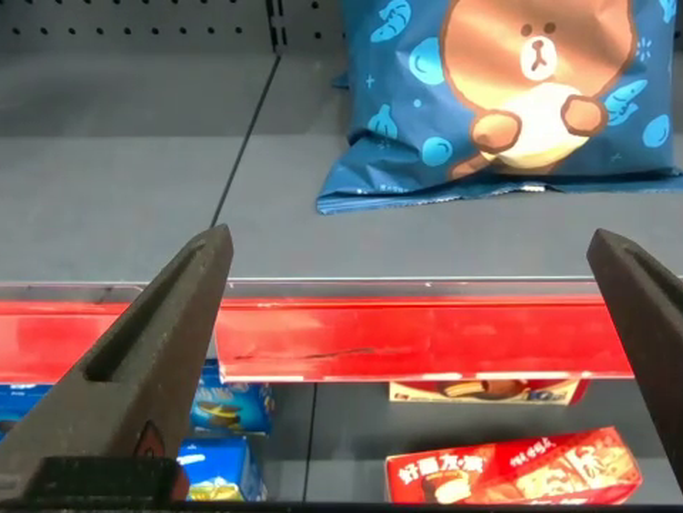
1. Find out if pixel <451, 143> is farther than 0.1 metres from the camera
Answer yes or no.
yes
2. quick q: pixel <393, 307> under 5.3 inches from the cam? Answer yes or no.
no
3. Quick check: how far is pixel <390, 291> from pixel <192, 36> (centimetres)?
approximately 33.2 centimetres
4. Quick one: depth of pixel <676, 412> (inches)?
approximately 3.2 inches
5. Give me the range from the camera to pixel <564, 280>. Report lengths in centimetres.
approximately 20.4 centimetres
